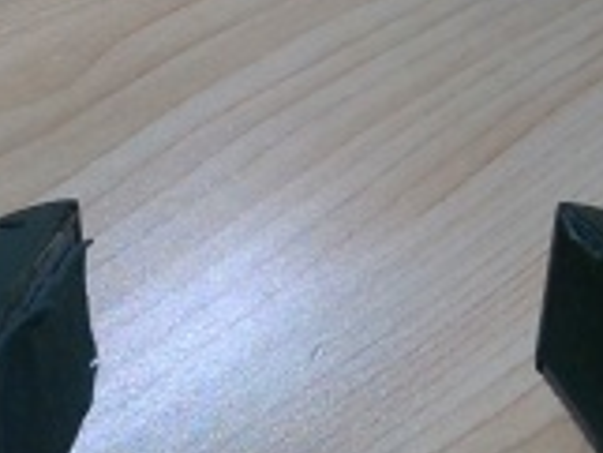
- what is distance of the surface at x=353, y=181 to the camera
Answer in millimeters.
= 182
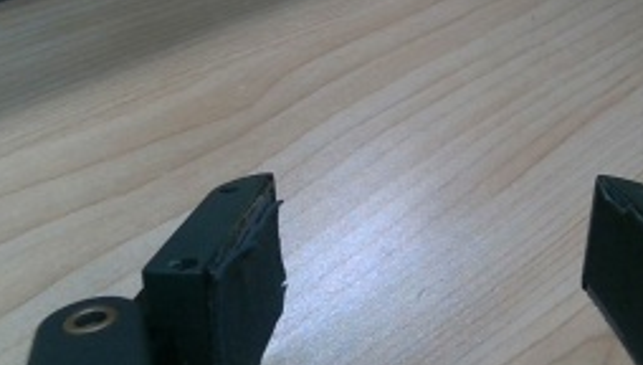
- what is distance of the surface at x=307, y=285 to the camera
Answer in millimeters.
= 150
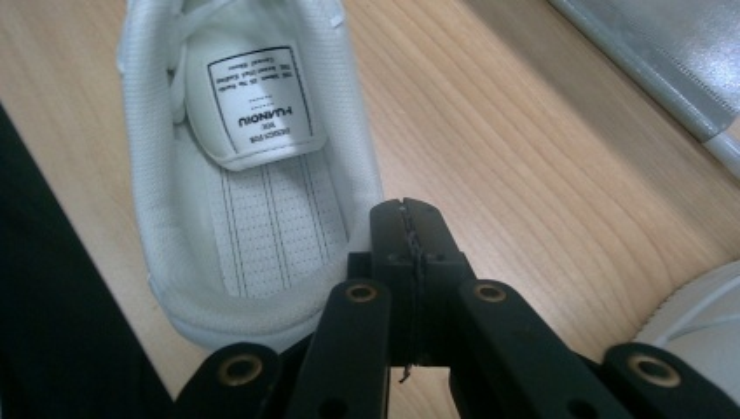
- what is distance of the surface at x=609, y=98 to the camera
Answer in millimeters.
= 223
